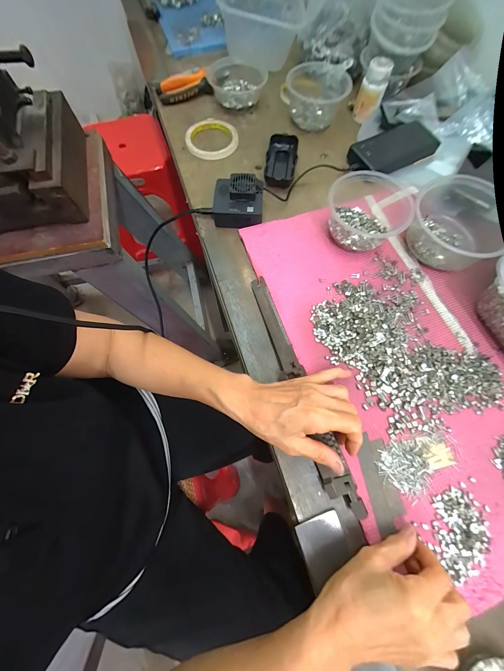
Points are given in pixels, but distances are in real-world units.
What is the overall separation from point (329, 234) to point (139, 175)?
0.772m

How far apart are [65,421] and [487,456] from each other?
452 millimetres

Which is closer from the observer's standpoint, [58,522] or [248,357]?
[58,522]

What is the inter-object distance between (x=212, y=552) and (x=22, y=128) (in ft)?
2.507

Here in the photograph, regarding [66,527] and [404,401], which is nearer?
[66,527]

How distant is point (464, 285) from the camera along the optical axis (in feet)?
1.221

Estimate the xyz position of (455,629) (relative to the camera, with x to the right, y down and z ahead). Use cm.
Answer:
(16.9, 24.4, 21.4)

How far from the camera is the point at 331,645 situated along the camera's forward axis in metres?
0.209

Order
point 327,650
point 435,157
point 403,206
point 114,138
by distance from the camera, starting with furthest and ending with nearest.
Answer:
point 114,138 > point 435,157 > point 403,206 > point 327,650

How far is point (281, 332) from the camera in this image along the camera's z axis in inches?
13.47

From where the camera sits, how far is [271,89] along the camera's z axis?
0.509 m

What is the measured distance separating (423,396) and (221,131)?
56.6 centimetres

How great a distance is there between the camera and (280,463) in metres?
0.314

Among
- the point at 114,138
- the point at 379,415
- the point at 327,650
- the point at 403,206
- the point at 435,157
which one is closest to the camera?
the point at 327,650

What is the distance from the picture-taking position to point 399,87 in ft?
1.620

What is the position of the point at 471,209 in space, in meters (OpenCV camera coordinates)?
(0.344, -0.197, 0.404)

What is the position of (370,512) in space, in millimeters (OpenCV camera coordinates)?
(130, 196, 285)

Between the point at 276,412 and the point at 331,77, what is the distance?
0.684m

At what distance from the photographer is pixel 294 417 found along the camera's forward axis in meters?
0.259

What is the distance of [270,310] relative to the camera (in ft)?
1.178

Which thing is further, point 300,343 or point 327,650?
point 300,343

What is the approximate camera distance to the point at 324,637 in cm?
21.1

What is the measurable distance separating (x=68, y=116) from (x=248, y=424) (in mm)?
686
